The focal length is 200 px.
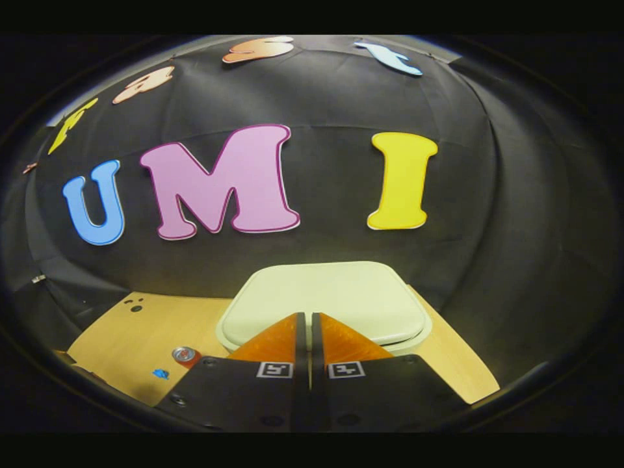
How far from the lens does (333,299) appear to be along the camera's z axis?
7.46 inches

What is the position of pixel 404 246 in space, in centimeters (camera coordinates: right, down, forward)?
(25.3, 3.5, 49.4)

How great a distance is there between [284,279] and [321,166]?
0.871ft

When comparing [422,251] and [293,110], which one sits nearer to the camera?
[293,110]

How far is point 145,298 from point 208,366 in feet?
2.85

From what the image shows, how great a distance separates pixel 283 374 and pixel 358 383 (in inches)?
1.18

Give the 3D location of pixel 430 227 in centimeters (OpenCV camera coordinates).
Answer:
(32.6, -2.7, 46.6)

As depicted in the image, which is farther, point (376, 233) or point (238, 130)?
point (376, 233)

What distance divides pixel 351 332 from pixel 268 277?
0.543 ft

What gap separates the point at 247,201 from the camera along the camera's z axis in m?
0.40

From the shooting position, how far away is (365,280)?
226mm

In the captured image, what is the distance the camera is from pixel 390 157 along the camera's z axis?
1.220 ft

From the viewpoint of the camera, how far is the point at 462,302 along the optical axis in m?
0.53

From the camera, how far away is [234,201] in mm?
397

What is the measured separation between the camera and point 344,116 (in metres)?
0.32

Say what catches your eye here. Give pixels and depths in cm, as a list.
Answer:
- closed bin lid (326, 296): 19.6 cm

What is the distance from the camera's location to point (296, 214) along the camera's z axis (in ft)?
1.41

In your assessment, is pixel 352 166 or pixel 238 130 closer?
pixel 238 130
